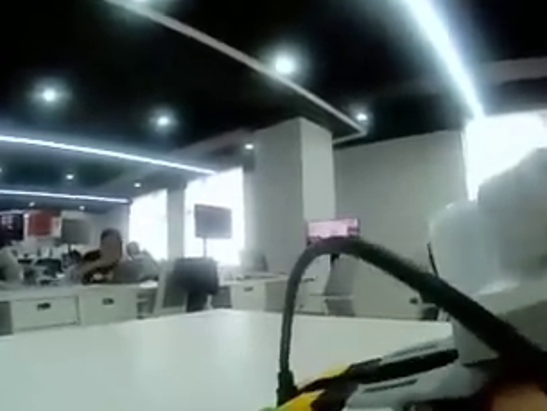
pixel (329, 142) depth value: 481.6 centimetres
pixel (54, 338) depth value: 53.6 centimetres
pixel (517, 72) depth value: 321.1 centimetres
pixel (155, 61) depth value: 355.1 centimetres
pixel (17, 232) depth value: 389.3 centimetres
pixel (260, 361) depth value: 42.1 centimetres
